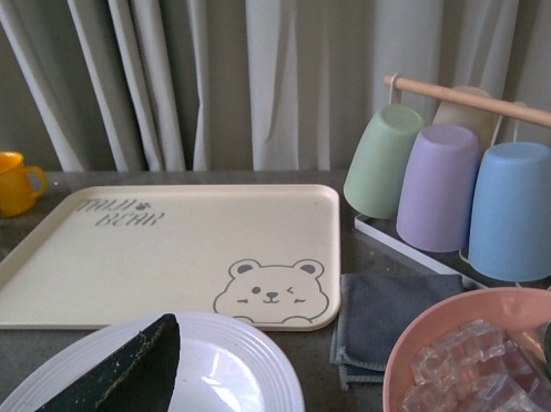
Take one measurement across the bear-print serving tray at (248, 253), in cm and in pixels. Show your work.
Actual size ≈ 38.3 cm
Edges: (6, 257), (339, 257)
Size in pixels = 339 - 6 = 333 px
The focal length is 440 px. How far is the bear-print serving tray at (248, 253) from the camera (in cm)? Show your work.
Distance = focal length * actual size / size in pixels = 440 * 38.3 / 333 = 50.6 cm
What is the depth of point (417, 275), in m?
0.460
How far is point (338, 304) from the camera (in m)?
0.432
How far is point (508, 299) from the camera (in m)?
0.313
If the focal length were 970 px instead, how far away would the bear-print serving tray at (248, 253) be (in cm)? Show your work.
Distance = focal length * actual size / size in pixels = 970 * 38.3 / 333 = 111.6 cm
